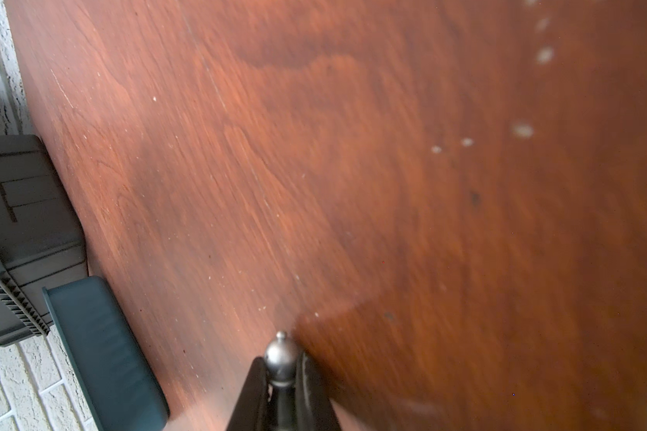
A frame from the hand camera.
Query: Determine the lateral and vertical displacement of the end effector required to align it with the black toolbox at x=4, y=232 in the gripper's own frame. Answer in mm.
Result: 362 mm to the left / 69 mm down.
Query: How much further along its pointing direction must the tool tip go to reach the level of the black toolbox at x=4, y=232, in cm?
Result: 22.8 cm.
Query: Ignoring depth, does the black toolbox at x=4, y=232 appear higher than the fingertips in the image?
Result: Yes.
